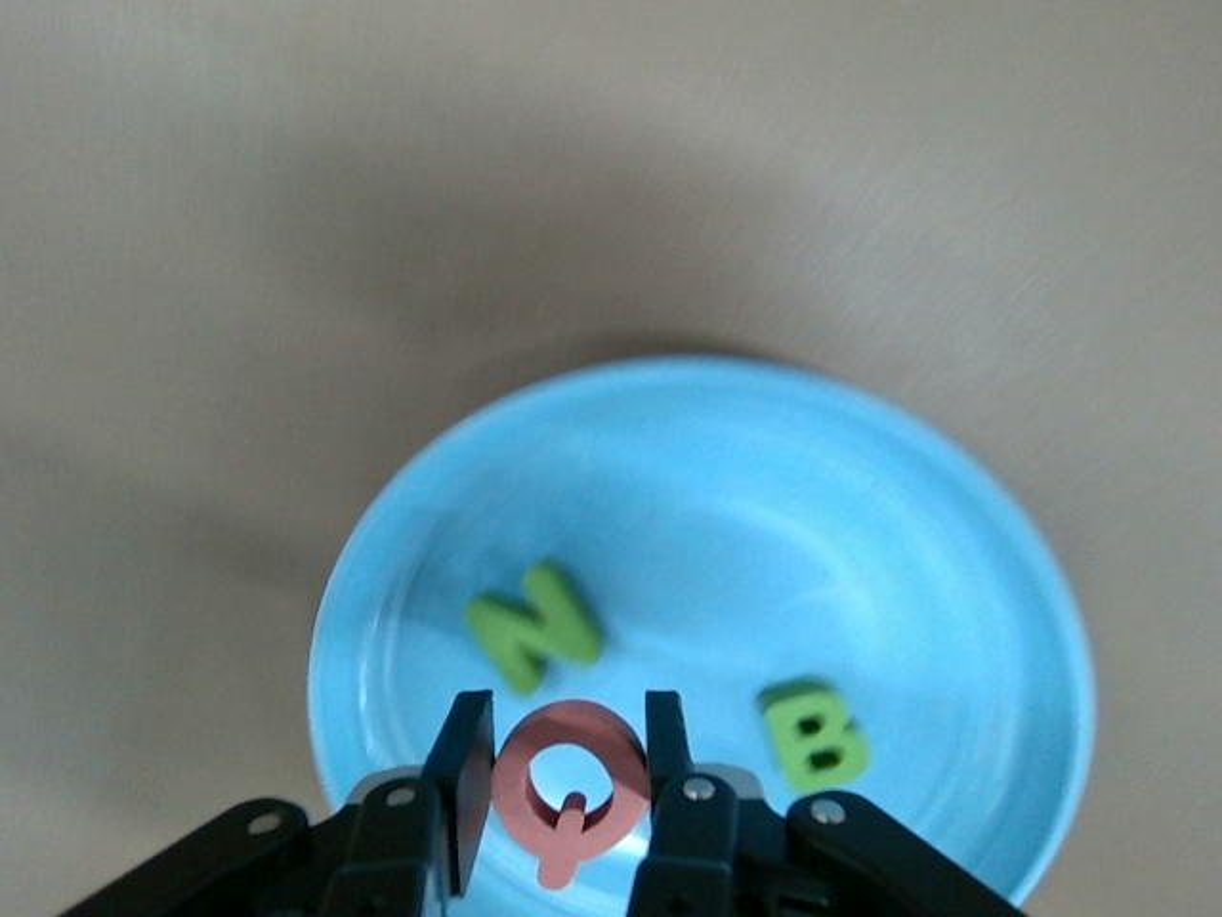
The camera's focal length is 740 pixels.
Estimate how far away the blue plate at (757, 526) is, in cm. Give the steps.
Physical size ~ 17.9 cm
Opposite edges: (343, 553), (1090, 660)
Size in the image = sqrt((1090 - 343)**2 + (660 - 553)**2) = 755 px
Depth = focal length * physical size / size in the image = 740 * 17.9 / 755 = 17.5 cm
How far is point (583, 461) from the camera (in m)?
0.181
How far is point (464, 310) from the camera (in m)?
0.188
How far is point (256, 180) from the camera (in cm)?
18.4
